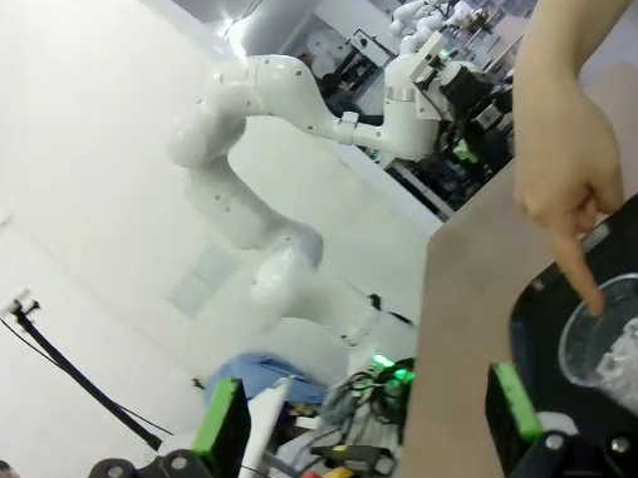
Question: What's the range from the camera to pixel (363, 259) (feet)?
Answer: about 6.7 feet

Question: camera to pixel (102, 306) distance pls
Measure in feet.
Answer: about 8.6 feet

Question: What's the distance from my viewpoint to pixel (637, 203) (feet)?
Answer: about 1.5 feet

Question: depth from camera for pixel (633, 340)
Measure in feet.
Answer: about 0.9 feet

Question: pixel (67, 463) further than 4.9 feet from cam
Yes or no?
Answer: yes

